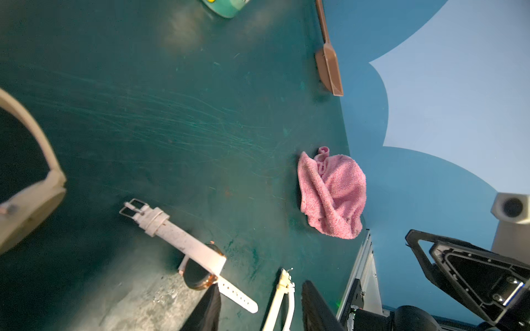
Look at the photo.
If the end effector travels 0.043 meters straight along where it's pointed, does it stop short of the white-strapped watch at pixel (186, 243)?
1) Yes 2) No
Answer:
2
If the end effector should aim straight at the white-strapped watch at pixel (186, 243), what in-plane move is needed?
1) 0.047 meters left / 0.002 meters up 2) 0.047 meters right / 0.002 meters up
Answer:
1
